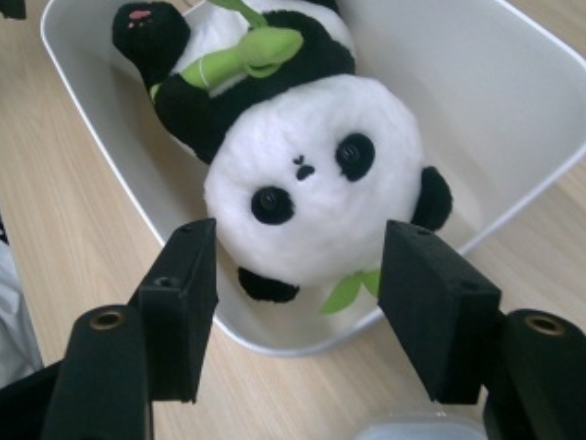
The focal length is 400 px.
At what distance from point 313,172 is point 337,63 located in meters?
0.070

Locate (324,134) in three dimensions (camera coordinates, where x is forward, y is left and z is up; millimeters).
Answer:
(204, -15, 43)

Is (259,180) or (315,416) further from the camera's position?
(315,416)

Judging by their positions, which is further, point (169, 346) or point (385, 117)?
point (385, 117)

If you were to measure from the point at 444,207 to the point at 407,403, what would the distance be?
0.132 metres

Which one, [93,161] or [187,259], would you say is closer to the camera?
[187,259]

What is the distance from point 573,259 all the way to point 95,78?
1.112ft

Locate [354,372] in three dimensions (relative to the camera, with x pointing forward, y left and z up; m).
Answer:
(0.276, -0.041, -0.104)

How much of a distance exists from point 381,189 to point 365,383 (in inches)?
5.47

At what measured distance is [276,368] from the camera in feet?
0.926

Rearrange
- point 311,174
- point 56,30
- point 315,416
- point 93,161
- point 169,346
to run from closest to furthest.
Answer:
point 169,346
point 311,174
point 56,30
point 315,416
point 93,161

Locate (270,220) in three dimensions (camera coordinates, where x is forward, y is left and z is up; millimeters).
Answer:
(216, 12, 0)

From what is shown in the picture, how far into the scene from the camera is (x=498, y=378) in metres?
0.072

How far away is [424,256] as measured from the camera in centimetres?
8.6

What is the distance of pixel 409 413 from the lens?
264 mm

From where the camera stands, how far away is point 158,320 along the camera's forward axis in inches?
2.77

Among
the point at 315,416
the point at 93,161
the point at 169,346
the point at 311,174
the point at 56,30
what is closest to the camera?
the point at 169,346

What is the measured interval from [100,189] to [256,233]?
0.674 ft

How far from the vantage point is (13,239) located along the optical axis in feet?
1.128

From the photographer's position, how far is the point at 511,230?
297mm

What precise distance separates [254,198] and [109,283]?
0.176 metres

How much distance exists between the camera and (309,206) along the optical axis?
207mm

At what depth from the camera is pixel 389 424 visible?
0.223 metres
